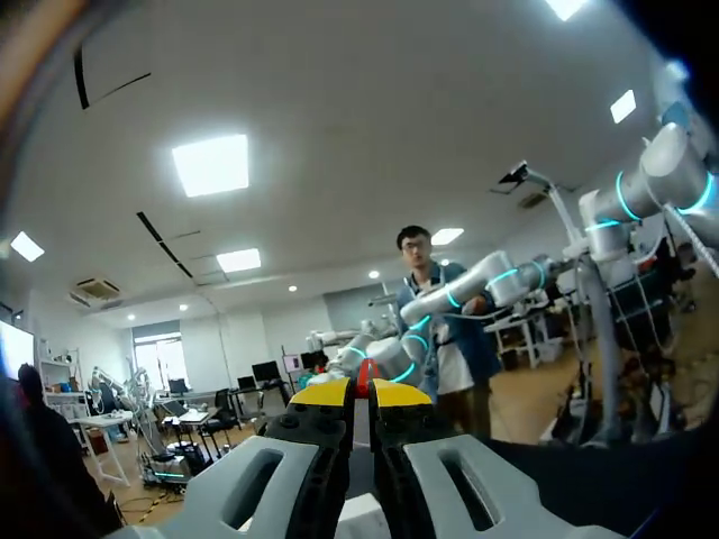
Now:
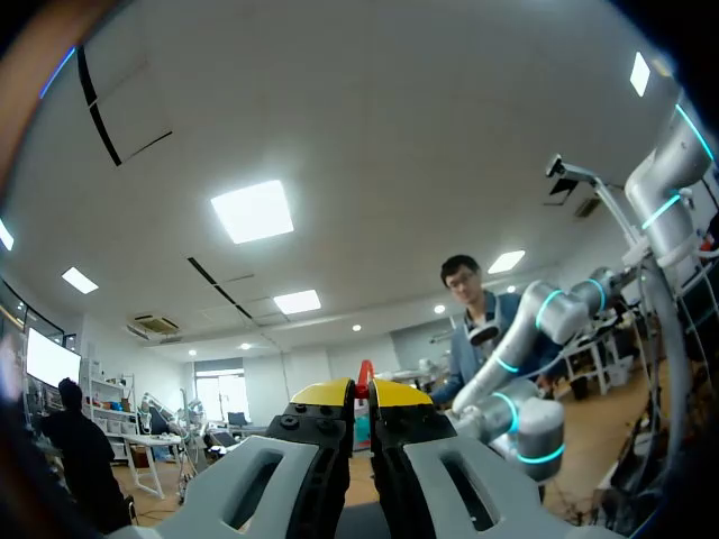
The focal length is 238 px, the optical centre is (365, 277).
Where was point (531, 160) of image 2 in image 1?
[488, 150]
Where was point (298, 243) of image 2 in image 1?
[251, 200]
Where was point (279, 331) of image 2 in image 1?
[217, 291]
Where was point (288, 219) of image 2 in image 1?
[245, 175]
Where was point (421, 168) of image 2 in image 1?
[383, 141]
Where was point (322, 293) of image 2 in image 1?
[265, 252]
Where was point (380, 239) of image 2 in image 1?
[329, 203]
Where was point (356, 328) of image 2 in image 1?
[292, 289]
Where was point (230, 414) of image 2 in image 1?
[171, 382]
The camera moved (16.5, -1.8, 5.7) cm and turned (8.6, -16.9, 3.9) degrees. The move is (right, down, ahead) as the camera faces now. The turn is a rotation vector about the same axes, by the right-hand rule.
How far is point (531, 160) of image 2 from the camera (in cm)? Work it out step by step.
Same point in image 1: (488, 150)
Lens distortion: too large to triangulate
Estimated depth ≈ 183.4 cm
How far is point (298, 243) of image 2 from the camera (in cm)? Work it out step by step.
Same point in image 1: (251, 200)
Lens distortion: too large to triangulate
Estimated depth ≈ 228.4 cm
